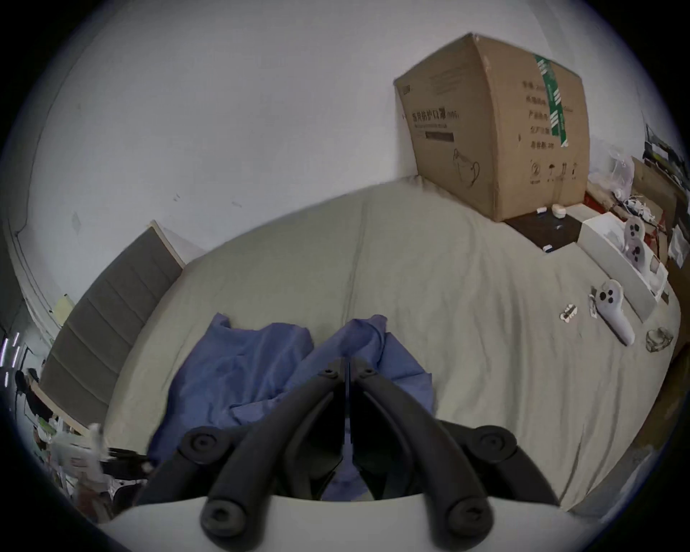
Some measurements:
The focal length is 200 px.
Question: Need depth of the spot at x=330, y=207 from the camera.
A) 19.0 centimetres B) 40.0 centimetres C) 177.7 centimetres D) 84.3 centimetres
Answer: D

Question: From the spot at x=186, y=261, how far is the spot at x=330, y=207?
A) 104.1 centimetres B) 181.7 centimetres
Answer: A

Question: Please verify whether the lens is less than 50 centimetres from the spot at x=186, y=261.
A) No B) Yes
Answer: A

